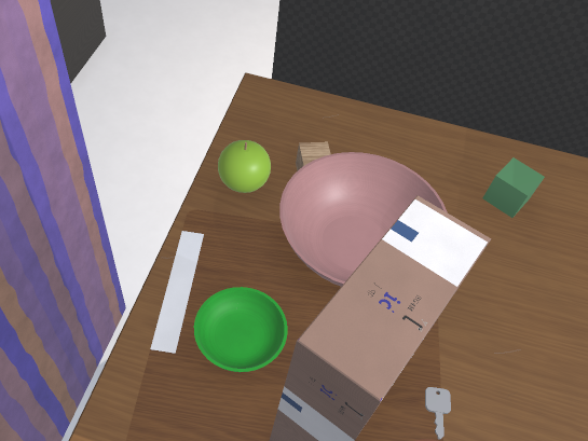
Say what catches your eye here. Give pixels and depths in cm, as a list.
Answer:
- key [438,407]: 55.2 cm
- block [513,187]: 68.5 cm
- bowl [346,208]: 68.2 cm

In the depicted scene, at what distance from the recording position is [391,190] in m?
0.677

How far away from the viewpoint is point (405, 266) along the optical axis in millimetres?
381

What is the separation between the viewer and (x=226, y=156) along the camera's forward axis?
0.653m

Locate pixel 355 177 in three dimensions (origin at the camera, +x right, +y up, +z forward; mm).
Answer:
(70, 49, 680)

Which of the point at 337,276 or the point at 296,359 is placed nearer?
the point at 296,359

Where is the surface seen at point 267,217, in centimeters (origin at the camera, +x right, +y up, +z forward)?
(-3.1, 0.3, 67.0)

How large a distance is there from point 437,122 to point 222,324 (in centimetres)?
41.4

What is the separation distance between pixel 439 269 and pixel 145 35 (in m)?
2.085

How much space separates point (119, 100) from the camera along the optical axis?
1.995 meters

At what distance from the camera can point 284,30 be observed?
1.029 meters

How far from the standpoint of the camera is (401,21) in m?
0.963

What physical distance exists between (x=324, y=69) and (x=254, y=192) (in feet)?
1.512

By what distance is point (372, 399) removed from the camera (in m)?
0.329

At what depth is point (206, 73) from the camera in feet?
6.979

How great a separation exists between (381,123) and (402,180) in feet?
0.468
